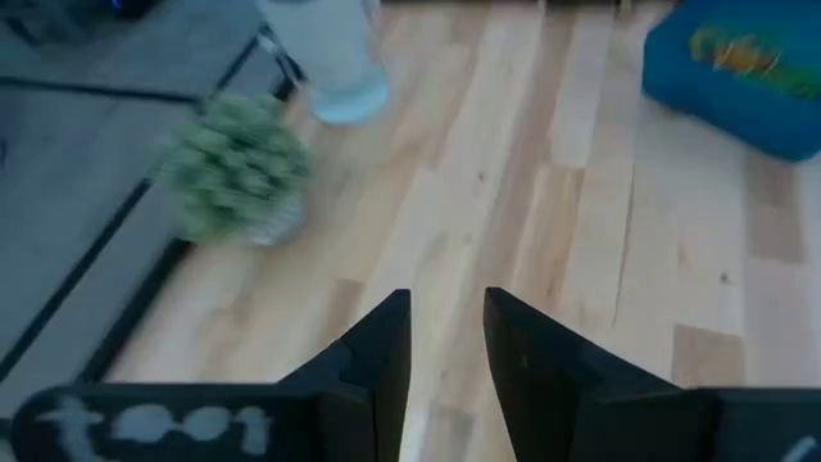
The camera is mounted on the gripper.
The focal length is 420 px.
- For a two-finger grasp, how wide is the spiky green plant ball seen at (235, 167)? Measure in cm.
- 11.3 cm
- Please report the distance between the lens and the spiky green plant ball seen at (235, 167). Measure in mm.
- 360 mm
